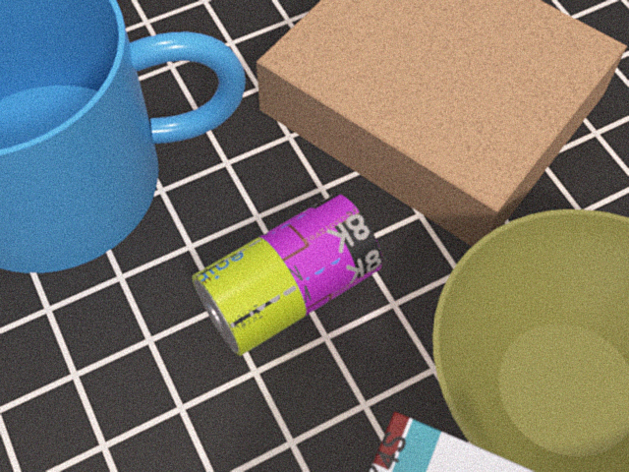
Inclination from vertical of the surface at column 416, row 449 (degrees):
90
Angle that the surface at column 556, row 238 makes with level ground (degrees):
58
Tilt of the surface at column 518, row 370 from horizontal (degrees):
0
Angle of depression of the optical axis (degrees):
61
